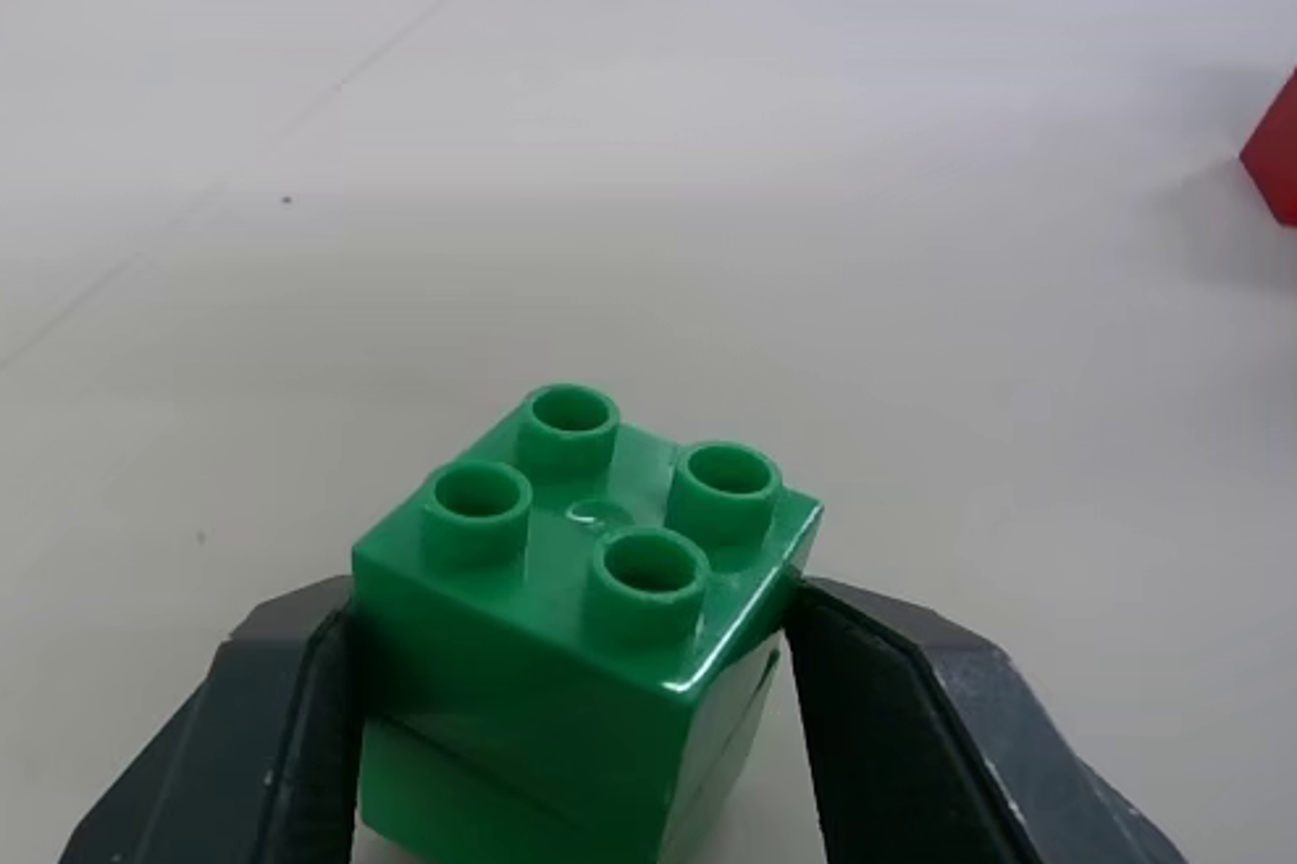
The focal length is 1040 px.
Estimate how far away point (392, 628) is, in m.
0.090
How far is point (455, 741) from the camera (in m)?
0.094
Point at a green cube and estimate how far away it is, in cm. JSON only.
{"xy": [584, 652], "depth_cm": 8.0}
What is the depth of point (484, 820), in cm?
9.8
